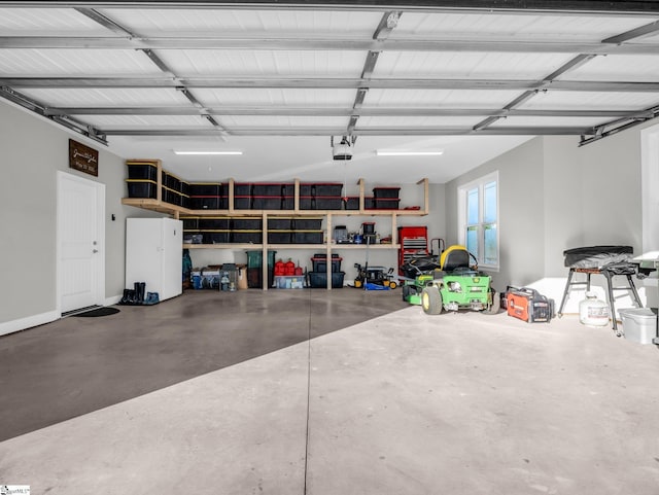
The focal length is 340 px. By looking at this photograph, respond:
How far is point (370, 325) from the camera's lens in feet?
14.8

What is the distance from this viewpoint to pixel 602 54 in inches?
113

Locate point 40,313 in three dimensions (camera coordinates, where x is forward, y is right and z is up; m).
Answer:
(4.55, -3.91, -0.89)

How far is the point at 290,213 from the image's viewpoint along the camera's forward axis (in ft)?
27.3

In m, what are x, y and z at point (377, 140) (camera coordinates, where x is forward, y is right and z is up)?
(5.47, 0.78, 1.74)

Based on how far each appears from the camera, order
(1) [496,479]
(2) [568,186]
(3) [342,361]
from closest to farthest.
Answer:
(1) [496,479], (3) [342,361], (2) [568,186]

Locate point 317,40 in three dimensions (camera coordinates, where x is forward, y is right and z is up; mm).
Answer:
(2736, -96, 1686)

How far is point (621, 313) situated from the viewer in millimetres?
3883

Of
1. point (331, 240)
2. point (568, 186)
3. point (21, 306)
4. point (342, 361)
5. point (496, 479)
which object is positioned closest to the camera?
point (496, 479)

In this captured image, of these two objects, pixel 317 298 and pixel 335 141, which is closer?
pixel 335 141

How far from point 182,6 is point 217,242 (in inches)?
265

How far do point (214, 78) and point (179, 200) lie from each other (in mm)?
4989

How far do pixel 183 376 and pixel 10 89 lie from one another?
3674mm

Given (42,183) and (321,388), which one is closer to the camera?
(321,388)

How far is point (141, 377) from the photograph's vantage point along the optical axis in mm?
2738

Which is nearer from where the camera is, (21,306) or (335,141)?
(21,306)

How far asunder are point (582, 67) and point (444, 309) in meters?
3.53

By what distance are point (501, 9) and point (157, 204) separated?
21.2 feet

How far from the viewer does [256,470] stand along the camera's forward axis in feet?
5.16

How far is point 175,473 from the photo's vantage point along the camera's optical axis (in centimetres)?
155

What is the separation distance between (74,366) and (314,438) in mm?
2482

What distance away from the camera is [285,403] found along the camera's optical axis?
224cm

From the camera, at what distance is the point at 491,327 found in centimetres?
437
